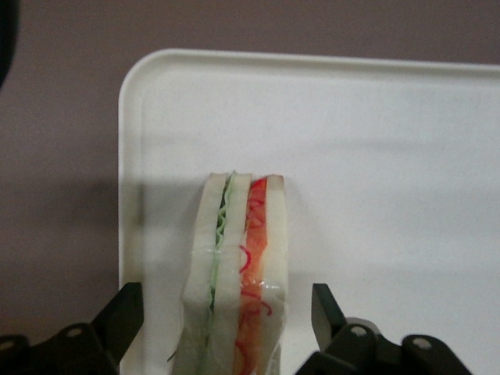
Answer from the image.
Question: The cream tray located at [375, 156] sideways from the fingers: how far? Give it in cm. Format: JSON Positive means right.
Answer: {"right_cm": 9.5}

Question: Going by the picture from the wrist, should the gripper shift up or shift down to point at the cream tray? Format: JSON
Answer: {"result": "up"}

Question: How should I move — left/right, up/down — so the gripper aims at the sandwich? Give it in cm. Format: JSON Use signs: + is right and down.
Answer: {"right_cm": 0.6, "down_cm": -2.4}

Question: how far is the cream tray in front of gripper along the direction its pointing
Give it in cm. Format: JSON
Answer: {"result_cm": 5.0}

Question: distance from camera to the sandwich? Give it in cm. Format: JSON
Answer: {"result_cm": 13.4}

